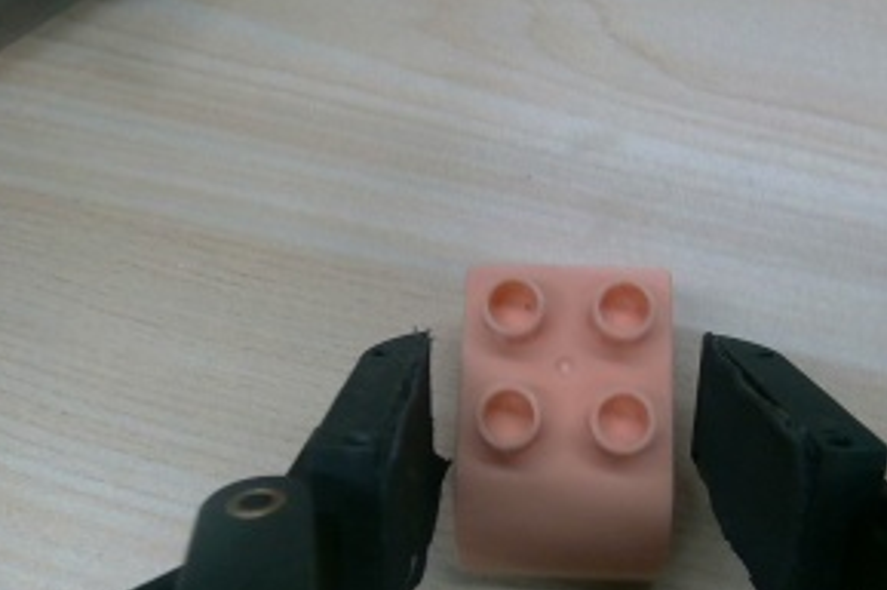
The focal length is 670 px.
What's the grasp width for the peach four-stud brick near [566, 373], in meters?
Best guess: 0.028 meters.
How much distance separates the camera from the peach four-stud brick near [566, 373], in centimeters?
Estimated at 8.9 centimeters.
